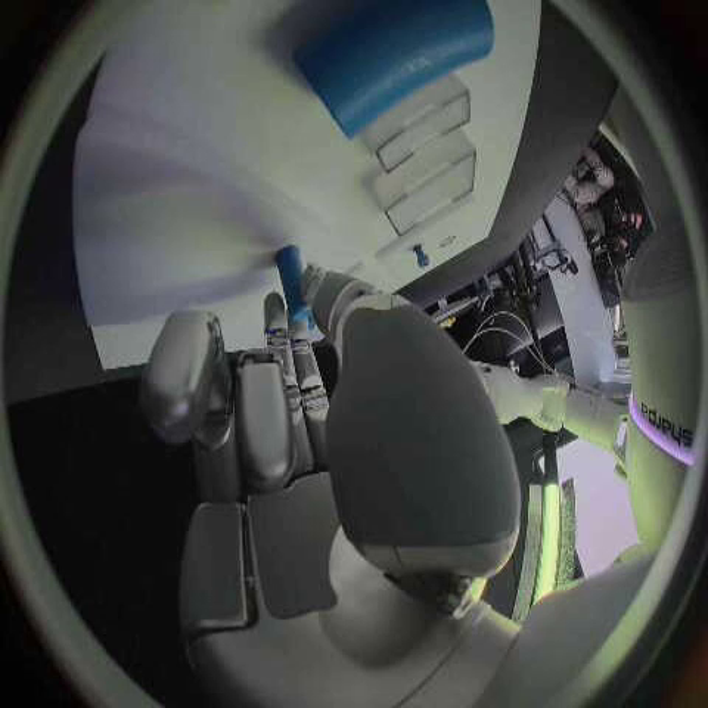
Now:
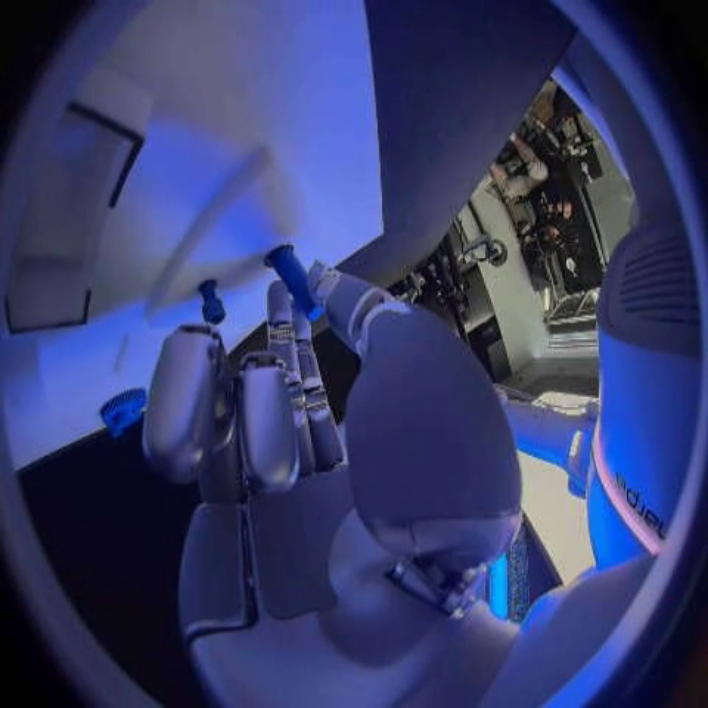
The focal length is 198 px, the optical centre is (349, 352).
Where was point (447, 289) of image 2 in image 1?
[521, 289]
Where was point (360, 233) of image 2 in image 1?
[477, 235]
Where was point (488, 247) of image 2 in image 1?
[559, 255]
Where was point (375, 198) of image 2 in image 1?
[492, 216]
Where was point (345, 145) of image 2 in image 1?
[491, 193]
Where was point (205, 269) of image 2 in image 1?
[422, 237]
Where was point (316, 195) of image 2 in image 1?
[472, 213]
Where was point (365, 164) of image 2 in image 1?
[494, 200]
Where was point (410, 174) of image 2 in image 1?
[511, 204]
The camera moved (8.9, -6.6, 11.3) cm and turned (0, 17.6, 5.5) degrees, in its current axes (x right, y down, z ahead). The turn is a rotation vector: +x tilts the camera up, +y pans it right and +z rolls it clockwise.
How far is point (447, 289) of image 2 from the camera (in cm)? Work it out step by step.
In image 1: (521, 289)
Lens distortion: too large to triangulate
Depth by eye: about 53.3 cm
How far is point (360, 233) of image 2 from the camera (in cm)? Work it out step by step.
In image 1: (477, 235)
Lens distortion: too large to triangulate
Depth by eye: about 18.5 cm
